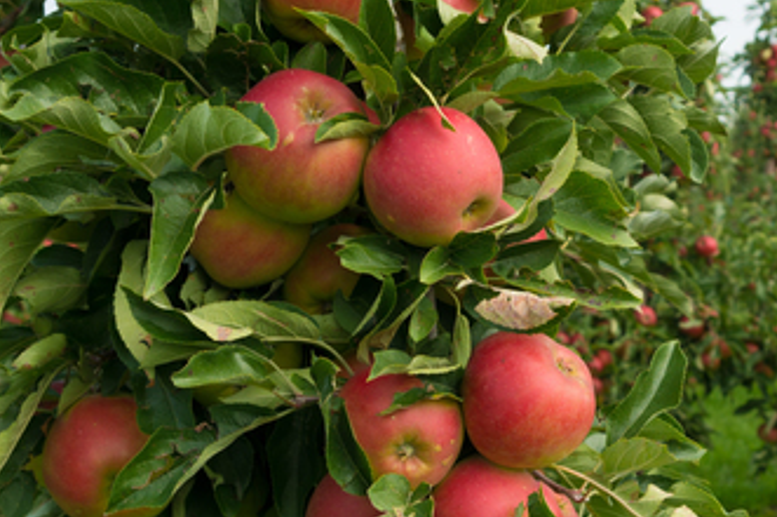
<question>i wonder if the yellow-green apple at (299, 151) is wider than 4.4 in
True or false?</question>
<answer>false</answer>
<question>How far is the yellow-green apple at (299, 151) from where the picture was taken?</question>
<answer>62.9 cm</answer>
